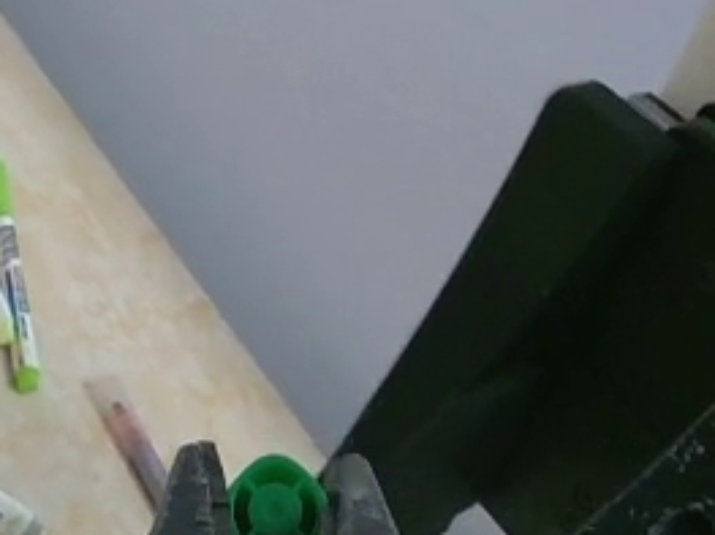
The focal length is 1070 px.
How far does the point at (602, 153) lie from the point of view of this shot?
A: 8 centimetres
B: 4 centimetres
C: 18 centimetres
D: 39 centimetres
C
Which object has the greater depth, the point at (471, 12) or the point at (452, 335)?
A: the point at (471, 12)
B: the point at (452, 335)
A
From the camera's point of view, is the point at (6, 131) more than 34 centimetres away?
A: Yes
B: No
A
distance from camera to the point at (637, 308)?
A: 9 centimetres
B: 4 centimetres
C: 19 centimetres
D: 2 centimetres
C
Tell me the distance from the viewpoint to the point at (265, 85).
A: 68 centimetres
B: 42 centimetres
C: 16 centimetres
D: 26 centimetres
A
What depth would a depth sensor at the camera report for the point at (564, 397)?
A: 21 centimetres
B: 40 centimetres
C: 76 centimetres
A
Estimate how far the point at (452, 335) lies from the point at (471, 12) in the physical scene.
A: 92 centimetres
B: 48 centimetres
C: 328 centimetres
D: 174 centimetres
B
